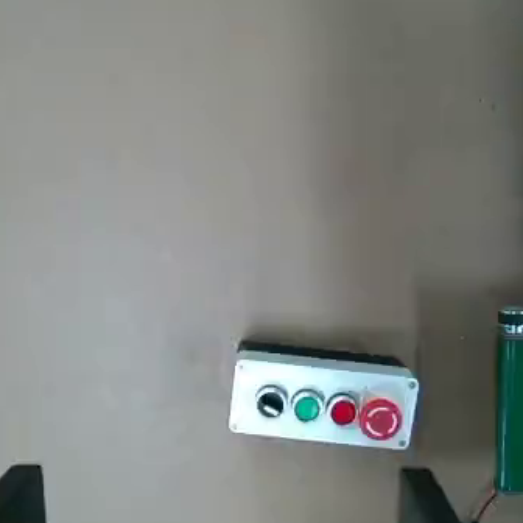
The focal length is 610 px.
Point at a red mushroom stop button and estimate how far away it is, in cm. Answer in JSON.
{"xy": [382, 419], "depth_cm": 54.1}
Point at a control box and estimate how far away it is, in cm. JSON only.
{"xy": [294, 393], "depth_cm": 55.5}
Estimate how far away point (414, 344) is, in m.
0.619
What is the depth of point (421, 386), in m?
0.626
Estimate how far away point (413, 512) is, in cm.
12.6
